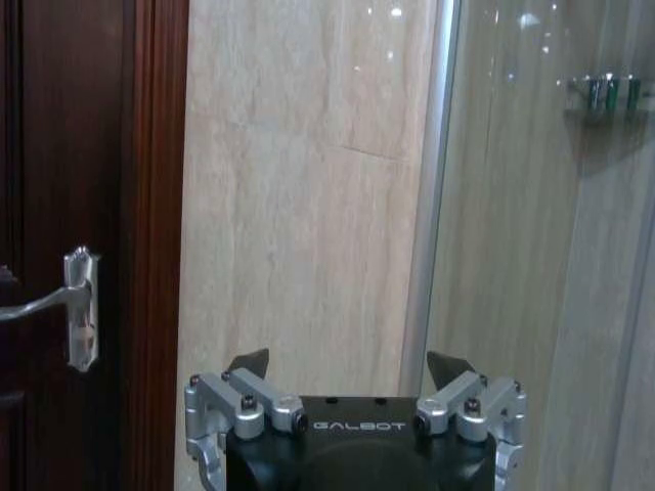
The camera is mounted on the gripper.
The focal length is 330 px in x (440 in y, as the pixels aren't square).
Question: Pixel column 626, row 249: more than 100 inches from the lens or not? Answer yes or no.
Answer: No

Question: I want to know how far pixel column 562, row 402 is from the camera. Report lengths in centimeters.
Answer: ~122.9 centimeters

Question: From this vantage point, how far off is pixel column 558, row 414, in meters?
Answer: ~1.241 meters

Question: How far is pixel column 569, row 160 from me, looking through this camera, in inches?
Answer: ~43.7 inches

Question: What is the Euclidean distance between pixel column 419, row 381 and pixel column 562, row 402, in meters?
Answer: ~0.750 meters

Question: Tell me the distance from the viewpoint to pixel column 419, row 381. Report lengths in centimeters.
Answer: ~85.2 centimeters

